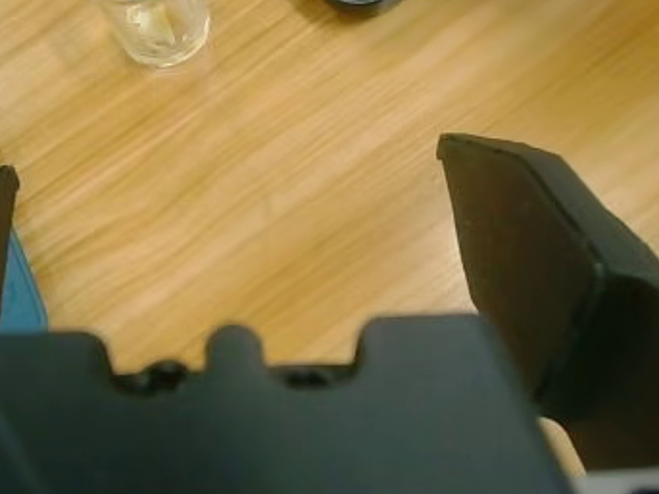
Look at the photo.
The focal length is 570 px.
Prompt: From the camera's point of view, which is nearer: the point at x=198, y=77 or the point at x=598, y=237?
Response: The point at x=598, y=237 is the nearer one.

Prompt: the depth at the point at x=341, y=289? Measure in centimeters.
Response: 35.3 cm.

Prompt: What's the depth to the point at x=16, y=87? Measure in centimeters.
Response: It's about 36.0 cm away.

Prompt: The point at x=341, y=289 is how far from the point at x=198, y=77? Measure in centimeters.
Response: Best guess: 16.8 cm.

